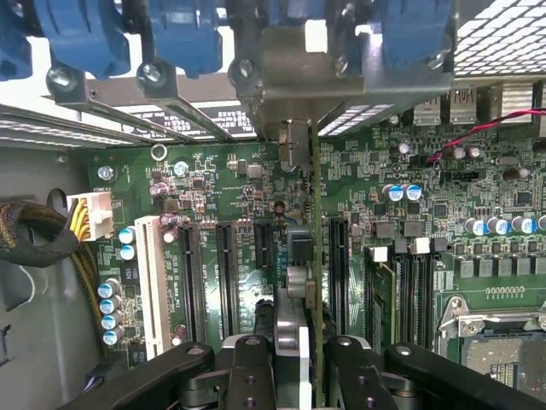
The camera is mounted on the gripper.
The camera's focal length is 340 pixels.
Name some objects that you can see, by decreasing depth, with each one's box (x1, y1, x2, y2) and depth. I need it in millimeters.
black memory slot: [415, 255, 435, 349], 187 mm
green computer motherboard: [89, 126, 546, 401], 183 mm
blue silver capacitor: [102, 325, 125, 346], 183 mm
blue silver capacitor: [101, 309, 123, 331], 182 mm
blue silver capacitor: [99, 295, 122, 314], 182 mm
blue silver capacitor: [97, 278, 119, 299], 182 mm
black expansion slot: [178, 224, 206, 342], 181 mm
black memory slot: [216, 222, 239, 338], 181 mm
black memory slot: [328, 218, 350, 335], 178 mm
black expansion slot: [253, 220, 274, 269], 177 mm
blue silver capacitor: [403, 184, 422, 202], 175 mm
blue silver capacitor: [382, 184, 404, 202], 175 mm
white expansion slot: [135, 216, 171, 360], 174 mm
white power connector: [67, 191, 114, 242], 171 mm
black cable bundle: [0, 202, 102, 337], 128 mm
red black wire: [427, 108, 546, 163], 127 mm
blue plastic clip: [148, 0, 223, 79], 61 mm
blue plastic clip: [375, 0, 451, 68], 60 mm
blue plastic clip: [34, 0, 131, 80], 60 mm

